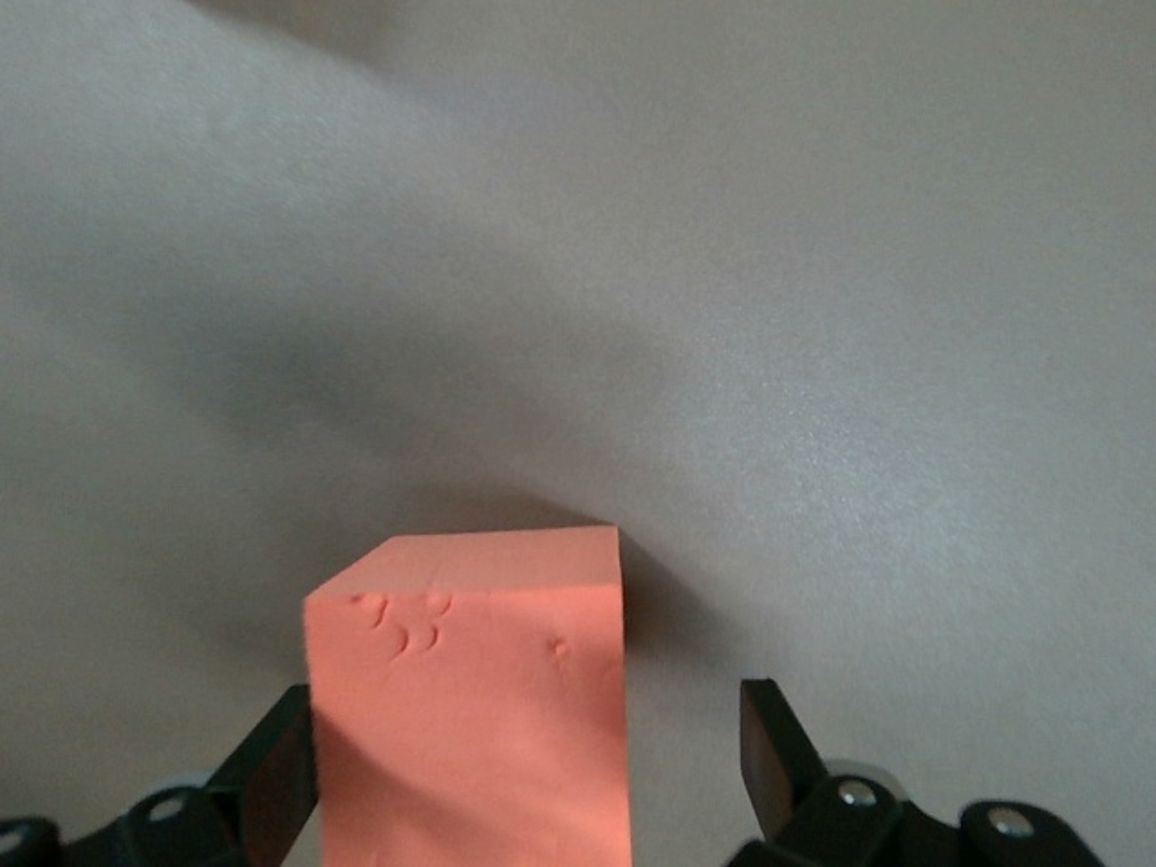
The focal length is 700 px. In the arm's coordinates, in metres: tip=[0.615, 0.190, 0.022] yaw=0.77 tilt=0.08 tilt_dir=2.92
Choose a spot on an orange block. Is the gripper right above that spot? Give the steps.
Orange block: pixel (474, 703)
Going straight down, the gripper lands at: (536, 690)
Gap right in the picture ~ -0.008 m
Gap up in the picture ~ 0.012 m
Picture right, in the arm's axes = (cos(yaw), sin(yaw)) = (cos(0.77), sin(0.77)) = (0.718, 0.696)
Picture up, in the arm's axes = (-sin(yaw), cos(yaw)) = (-0.696, 0.718)
Move = gap right * picture right + gap up * picture up = -0.008 * (0.718, 0.696) + 0.012 * (-0.696, 0.718) = (-0.014, 0.003) m
New position = tip + move = (0.615, 0.190) + (-0.014, 0.003) = (0.601, 0.193) m
Distance to move = sqrt((-0.014)**2 + 0.003**2) = 0.014 m
Lined up (within 0.02 m)? 0.014 < 0.02, so yes
